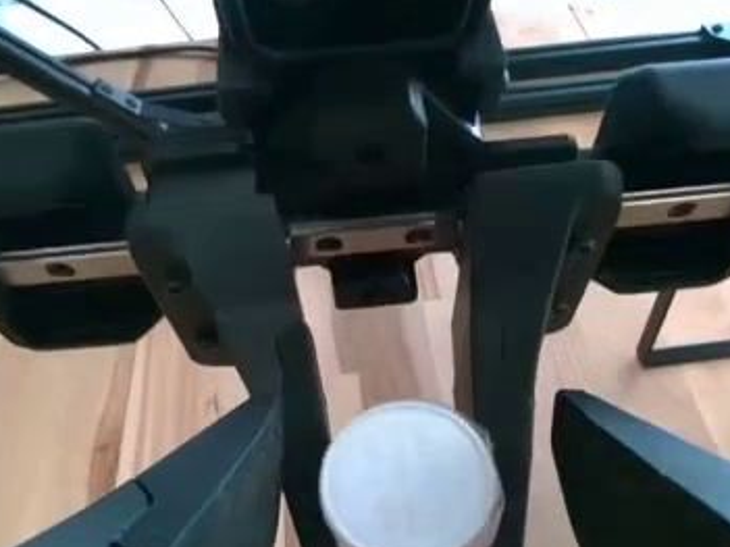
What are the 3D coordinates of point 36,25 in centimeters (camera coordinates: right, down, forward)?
(-32.8, -24.7, 67.9)

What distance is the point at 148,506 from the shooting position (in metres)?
0.066

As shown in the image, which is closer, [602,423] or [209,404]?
[602,423]

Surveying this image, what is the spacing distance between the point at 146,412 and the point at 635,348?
0.279 meters

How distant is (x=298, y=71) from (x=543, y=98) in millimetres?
429

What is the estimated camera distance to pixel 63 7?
716 millimetres

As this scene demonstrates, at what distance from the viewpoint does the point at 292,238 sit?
0.142 m

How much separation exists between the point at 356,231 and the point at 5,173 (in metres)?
0.069

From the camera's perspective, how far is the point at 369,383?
378 millimetres

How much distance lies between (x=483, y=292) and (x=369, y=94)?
1.83 inches

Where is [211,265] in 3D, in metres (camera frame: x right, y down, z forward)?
(-0.029, -0.002, 0.127)

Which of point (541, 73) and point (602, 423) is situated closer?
point (602, 423)

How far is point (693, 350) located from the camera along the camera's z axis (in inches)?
14.85

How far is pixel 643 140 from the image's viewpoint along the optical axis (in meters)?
0.143

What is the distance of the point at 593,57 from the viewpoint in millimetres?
564

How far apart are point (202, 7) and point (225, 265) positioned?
0.647 meters

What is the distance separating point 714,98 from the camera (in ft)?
0.456

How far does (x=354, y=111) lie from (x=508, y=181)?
33 mm

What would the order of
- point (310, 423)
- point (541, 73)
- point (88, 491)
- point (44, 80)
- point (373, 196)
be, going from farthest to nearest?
1. point (541, 73)
2. point (44, 80)
3. point (88, 491)
4. point (373, 196)
5. point (310, 423)

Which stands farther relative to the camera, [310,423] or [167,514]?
[310,423]

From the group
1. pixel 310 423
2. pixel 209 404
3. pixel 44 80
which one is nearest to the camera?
pixel 310 423

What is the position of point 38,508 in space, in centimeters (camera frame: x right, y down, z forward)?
(-16.7, 12.0, 33.8)

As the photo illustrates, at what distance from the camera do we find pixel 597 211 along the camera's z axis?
0.449ft
